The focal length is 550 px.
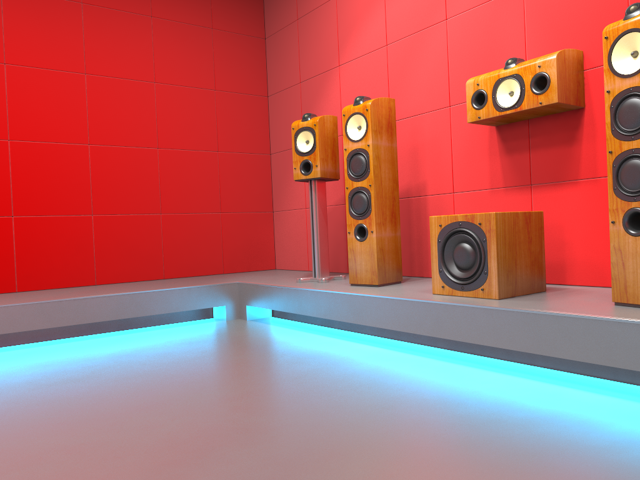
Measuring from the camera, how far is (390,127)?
3.09 meters

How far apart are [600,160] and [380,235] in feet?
3.67

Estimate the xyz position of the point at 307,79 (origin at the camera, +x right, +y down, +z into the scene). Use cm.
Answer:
(-10, -125, 432)

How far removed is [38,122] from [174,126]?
3.15 ft

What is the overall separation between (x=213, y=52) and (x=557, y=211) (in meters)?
3.05

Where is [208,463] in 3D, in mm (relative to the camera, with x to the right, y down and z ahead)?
(-276, 554, 1373)

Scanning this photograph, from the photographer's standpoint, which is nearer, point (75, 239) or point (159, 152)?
point (75, 239)

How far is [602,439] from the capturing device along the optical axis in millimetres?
1412

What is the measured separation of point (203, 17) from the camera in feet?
14.6

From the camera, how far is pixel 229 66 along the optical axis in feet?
15.1

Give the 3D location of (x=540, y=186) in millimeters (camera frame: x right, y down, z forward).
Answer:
(1101, -266, 2761)

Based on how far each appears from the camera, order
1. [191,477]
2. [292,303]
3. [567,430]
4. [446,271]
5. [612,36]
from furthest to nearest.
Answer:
[292,303] > [446,271] > [612,36] > [567,430] > [191,477]

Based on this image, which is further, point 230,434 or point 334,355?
point 334,355

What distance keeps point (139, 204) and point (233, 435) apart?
9.58ft

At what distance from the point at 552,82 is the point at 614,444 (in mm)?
1634

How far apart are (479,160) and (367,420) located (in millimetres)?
1874

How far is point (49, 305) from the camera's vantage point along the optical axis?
3033mm

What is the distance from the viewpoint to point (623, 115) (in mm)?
1919

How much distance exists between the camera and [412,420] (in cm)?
162

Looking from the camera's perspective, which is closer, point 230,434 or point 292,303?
point 230,434

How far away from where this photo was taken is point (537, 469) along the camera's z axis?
1.26 metres

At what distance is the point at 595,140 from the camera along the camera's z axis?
253 centimetres

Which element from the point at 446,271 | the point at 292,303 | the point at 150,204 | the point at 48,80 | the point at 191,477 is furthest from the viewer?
the point at 150,204
